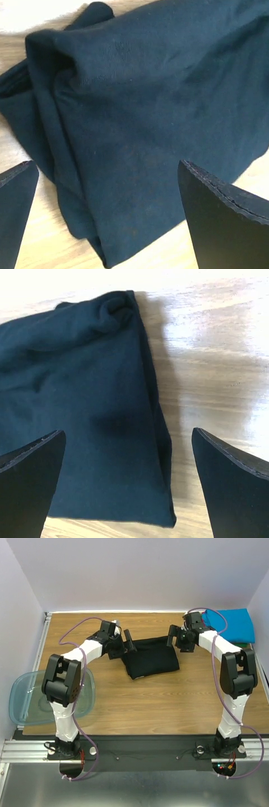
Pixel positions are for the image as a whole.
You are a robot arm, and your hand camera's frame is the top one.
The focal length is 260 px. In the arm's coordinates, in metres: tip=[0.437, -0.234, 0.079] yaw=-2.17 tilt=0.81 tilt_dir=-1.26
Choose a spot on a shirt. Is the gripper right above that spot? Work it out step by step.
Shirt: pixel (169, 94)
Where the gripper would land: (82, 150)
Error right in the picture ~ 0.081 m
Error up in the picture ~ 0.032 m
Picture right, in the arm's axes = (cos(yaw), sin(yaw)) = (cos(-2.17), sin(-2.17)) = (-0.564, -0.826)
Picture up, in the arm's axes = (-sin(yaw), cos(yaw)) = (0.826, -0.564)
Move = error right * picture right + error up * picture up = 0.081 * (-0.564, -0.826) + 0.032 * (0.826, -0.564) = (-0.019, -0.085) m
Goal = tip + move = (0.437, -0.234) + (-0.019, -0.085) = (0.418, -0.319) m
Distance to move = sqrt((-0.019)**2 + (-0.085)**2) = 0.087 m
Lined up (within 0.02 m)? 0.087 >= 0.02, so no
